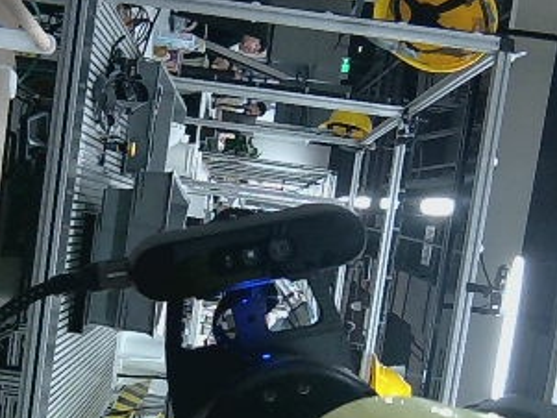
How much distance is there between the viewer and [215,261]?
30.3cm

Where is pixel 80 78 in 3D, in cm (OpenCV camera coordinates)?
(-43.3, -28.4, 188.4)

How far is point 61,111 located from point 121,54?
401 millimetres

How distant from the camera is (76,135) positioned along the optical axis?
1.898 meters

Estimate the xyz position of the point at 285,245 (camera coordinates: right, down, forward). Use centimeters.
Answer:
(0.3, 1.3, 30.5)

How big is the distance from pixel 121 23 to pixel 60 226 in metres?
0.625

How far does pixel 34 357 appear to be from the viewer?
187.6 cm

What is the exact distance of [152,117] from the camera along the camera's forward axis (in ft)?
8.107

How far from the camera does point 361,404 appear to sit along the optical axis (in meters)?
0.193

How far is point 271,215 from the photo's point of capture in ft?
1.020

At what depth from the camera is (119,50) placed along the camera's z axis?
2.203 m

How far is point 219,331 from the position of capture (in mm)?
310

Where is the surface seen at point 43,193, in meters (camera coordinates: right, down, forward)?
(-0.521, -0.036, 1.883)

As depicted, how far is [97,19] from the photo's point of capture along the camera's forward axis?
1.910 meters
